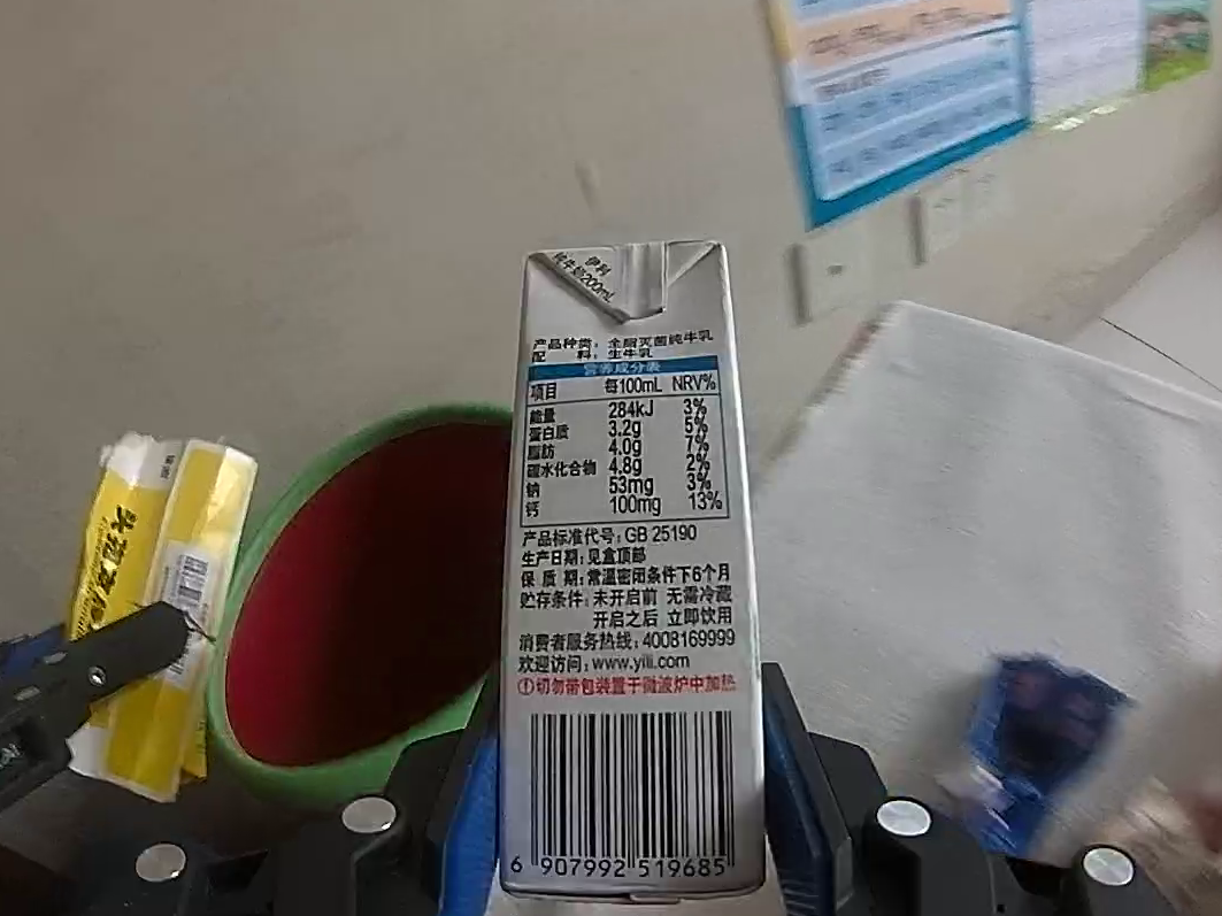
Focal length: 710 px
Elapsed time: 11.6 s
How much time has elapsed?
The elapsed time is 11.6 s.
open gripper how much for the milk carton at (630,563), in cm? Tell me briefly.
Looks like 3.7 cm.
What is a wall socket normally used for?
It is used to plug in electrical devices for power.
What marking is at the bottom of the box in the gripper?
There is a black-and-white barcode with digits under it.
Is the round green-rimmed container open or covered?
The green-rimmed container is open at the top.
